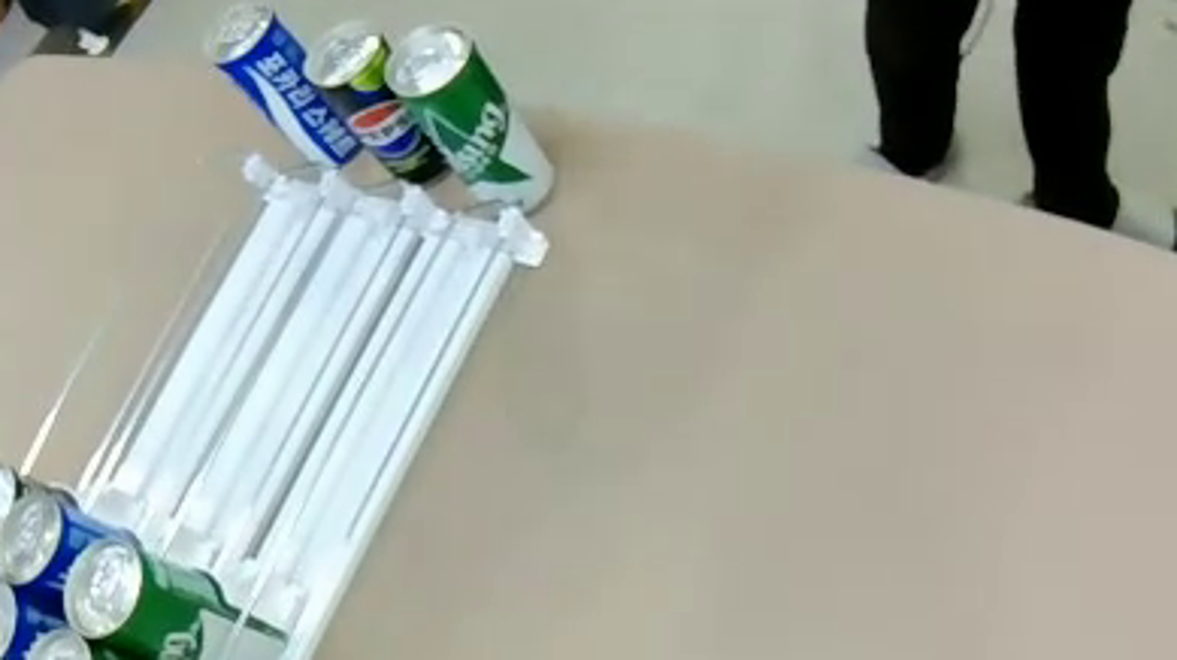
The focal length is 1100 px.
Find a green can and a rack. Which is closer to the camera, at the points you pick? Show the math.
Green can: pixel (440, 74), depth ≈ 56.7 cm
Rack: pixel (252, 458), depth ≈ 69.6 cm
Depths: 56.7 < 69.6
Closer to the camera: green can
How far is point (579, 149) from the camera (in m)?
0.67
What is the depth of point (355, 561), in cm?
64.0
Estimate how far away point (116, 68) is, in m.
0.95
